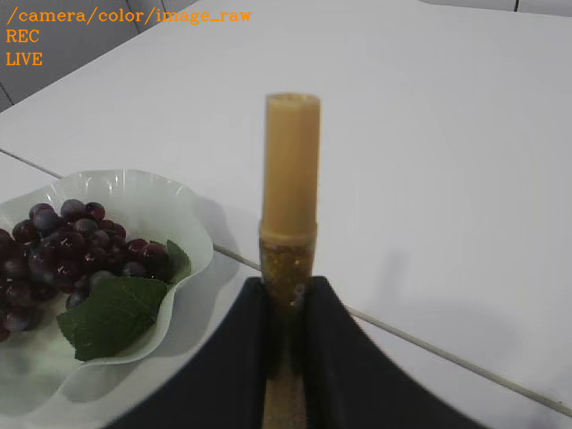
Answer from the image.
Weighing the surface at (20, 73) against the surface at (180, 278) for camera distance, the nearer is the surface at (180, 278).
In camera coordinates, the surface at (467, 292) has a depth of 32.3 cm.
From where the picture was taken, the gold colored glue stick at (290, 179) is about 9.6 cm away.
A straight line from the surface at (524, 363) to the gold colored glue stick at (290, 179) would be 26.1 cm long.
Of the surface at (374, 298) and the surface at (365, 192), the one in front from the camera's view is the surface at (374, 298).
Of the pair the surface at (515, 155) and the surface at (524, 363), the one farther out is the surface at (515, 155).
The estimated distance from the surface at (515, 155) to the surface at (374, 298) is 21.4 cm.
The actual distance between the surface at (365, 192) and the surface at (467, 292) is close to 13.4 cm.
